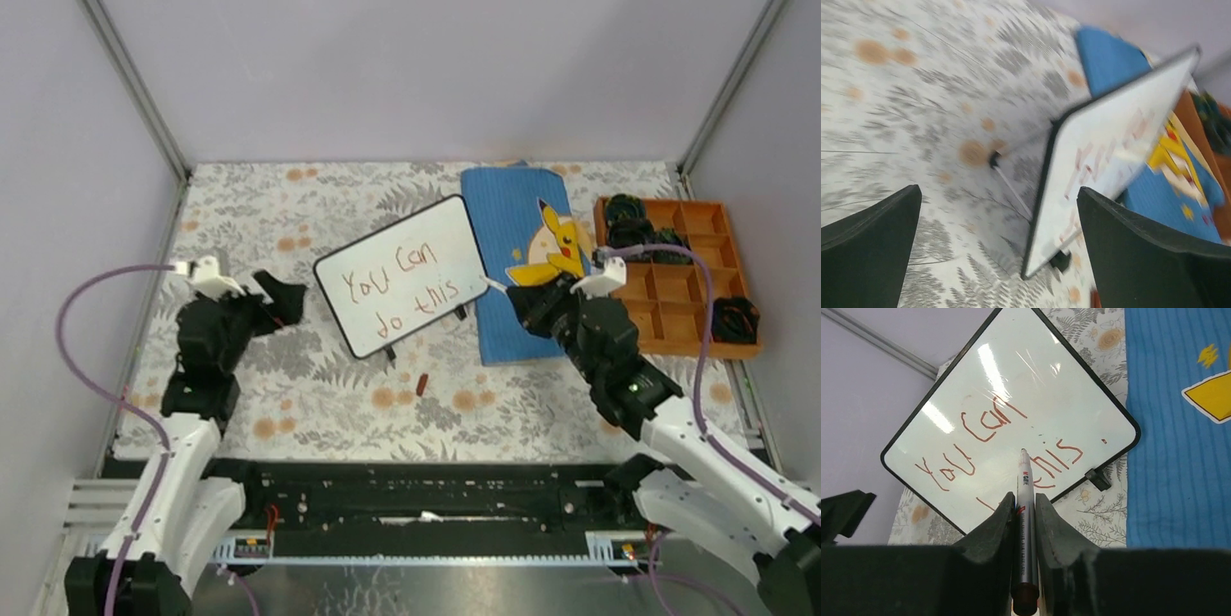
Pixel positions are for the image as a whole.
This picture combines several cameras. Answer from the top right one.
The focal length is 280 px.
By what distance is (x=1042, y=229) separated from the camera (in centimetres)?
25.4

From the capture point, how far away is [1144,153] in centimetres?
40.7

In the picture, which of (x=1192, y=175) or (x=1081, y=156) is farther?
(x=1192, y=175)

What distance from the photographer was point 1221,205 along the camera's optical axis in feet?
1.876

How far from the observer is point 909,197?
0.123 m

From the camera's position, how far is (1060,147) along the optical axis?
0.639 ft

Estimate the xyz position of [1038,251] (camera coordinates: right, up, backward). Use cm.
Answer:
(1.3, -9.9, -28.1)

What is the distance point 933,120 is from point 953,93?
0.056 metres

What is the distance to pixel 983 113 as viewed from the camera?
1.274 ft

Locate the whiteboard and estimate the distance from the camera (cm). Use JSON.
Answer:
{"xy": [1102, 147], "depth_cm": 26.7}

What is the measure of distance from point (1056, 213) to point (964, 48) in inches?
11.72

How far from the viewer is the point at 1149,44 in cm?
75.4

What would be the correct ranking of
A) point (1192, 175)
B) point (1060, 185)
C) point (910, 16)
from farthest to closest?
point (1192, 175) > point (910, 16) > point (1060, 185)

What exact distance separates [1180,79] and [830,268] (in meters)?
0.393

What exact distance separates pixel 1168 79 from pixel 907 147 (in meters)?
0.302

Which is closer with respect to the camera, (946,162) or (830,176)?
(830,176)

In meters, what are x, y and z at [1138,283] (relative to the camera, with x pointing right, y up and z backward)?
(0.034, -0.039, -0.085)

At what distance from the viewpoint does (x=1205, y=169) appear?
601 mm
